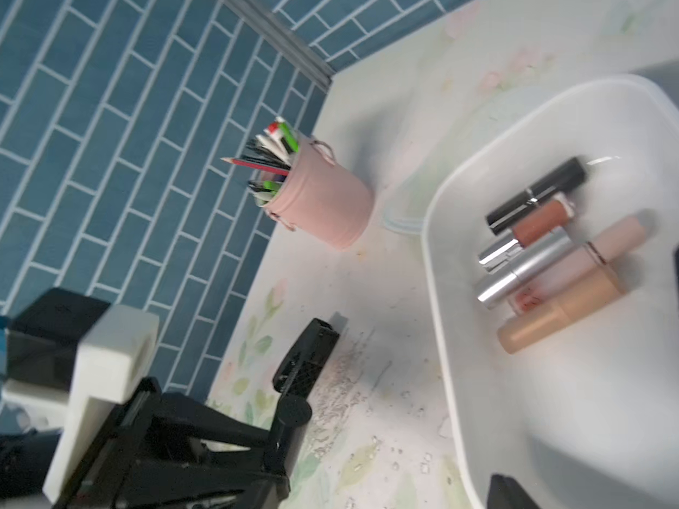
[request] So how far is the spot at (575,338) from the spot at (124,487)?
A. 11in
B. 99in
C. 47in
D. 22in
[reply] A.
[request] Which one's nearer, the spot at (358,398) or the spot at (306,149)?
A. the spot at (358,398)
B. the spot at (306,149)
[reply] A.
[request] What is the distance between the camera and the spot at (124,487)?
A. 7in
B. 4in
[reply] A.
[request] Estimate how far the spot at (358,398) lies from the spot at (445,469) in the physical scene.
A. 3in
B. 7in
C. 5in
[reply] C.
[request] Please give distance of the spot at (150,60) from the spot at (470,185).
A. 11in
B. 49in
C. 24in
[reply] C.
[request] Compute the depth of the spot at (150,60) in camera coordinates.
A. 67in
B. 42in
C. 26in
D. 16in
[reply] C.
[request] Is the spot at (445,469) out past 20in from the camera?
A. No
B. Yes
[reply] A.
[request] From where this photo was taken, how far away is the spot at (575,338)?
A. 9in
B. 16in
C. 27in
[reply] A.
